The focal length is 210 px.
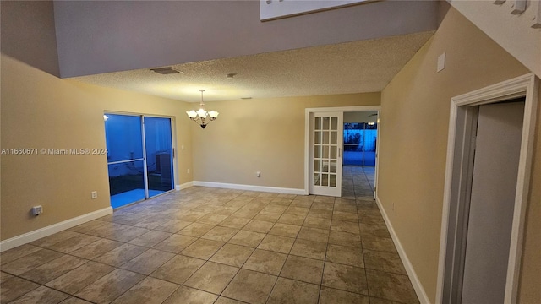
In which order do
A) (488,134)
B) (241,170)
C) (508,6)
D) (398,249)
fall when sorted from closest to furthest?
(508,6) < (488,134) < (398,249) < (241,170)

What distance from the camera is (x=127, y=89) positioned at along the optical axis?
14.1ft

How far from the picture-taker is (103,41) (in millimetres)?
2988

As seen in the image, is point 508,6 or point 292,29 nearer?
point 508,6

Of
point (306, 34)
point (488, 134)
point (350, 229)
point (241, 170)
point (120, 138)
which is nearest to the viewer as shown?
point (488, 134)

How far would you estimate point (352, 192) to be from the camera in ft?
17.9

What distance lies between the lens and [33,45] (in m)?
3.05

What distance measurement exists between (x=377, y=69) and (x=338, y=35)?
1.15 m

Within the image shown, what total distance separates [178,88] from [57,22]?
186cm

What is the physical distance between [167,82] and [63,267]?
9.49ft

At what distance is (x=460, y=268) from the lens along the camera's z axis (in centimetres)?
159

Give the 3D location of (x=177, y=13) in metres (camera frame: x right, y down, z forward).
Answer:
(-1.14, -1.70, 2.62)

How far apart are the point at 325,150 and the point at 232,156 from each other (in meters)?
2.51

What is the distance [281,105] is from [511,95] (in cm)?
440

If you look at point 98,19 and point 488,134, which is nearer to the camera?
point 488,134

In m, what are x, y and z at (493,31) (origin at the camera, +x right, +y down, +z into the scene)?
(1.10, -0.59, 1.05)

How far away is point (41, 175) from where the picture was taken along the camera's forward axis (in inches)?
127

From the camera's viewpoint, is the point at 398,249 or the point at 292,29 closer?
the point at 292,29

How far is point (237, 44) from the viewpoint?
244 cm

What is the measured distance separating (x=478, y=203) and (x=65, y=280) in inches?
152

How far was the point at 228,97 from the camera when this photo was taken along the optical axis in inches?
205

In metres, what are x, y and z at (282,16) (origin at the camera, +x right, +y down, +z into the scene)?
(0.13, -1.44, 2.26)

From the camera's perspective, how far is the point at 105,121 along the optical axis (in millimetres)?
4102
